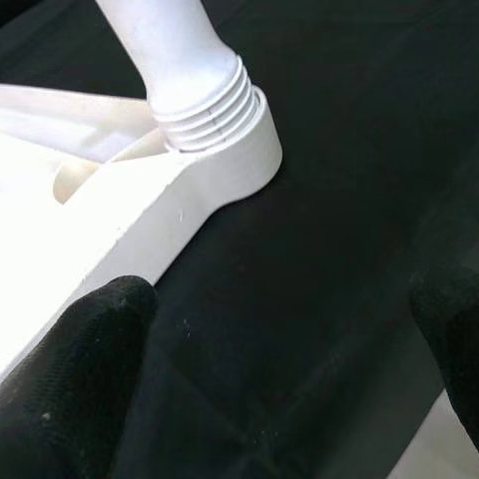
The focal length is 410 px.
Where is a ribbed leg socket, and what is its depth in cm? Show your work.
Location: (211, 114)
Opposite edges: (166, 143), (252, 86)
Span in the image = sqrt((252 - 166)^2 + (143 - 86)^2) = 103 px
True span: about 5.2 cm
Depth = focal length * true span / span in the image = 410 * 5.2 / 103 = 20.7 cm
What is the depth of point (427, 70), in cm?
26.5
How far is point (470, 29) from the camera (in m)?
0.275
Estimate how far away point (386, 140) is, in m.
0.240
